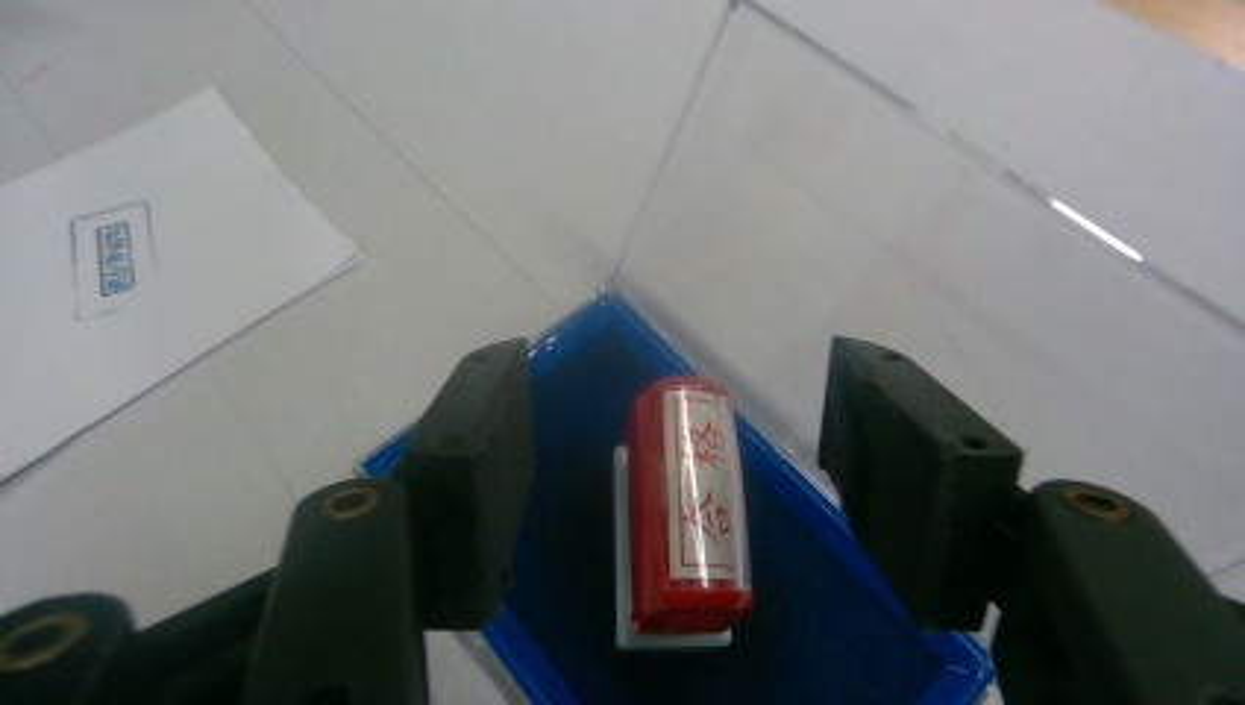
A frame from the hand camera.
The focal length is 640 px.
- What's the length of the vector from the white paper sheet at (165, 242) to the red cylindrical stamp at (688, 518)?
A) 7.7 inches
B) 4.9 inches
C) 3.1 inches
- A
